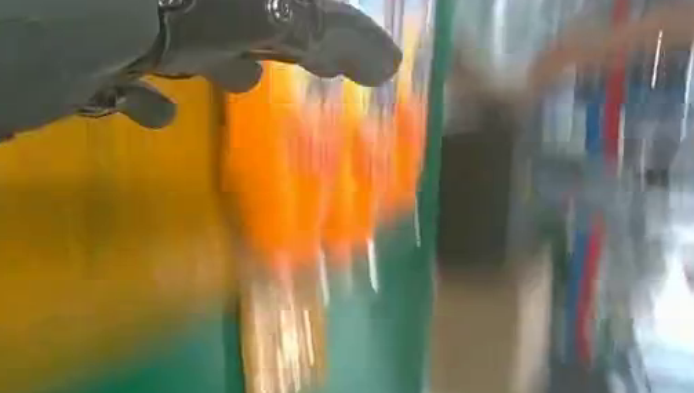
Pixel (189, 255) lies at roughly 36 centimetres from the camera.
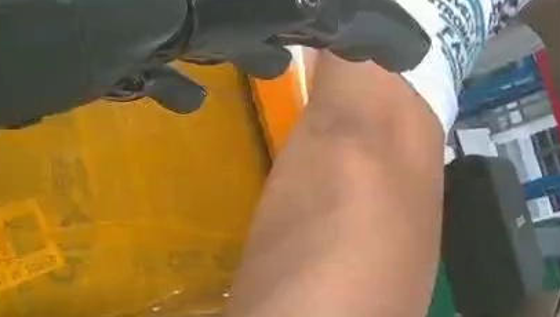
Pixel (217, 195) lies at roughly 40 centimetres from the camera.
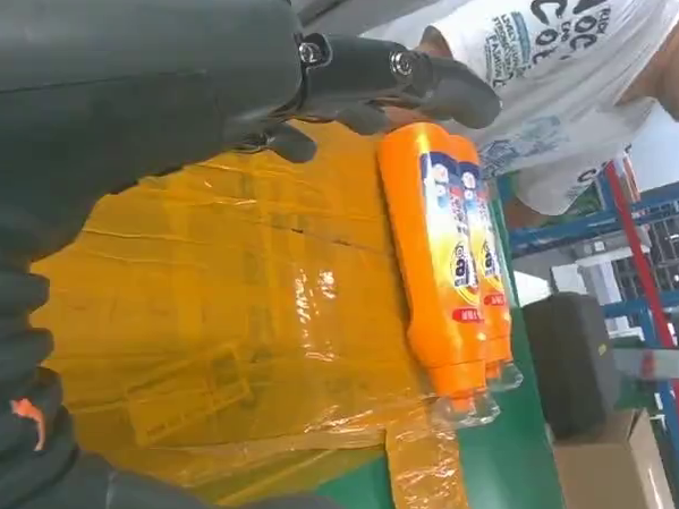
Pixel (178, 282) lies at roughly 29 centimetres from the camera.
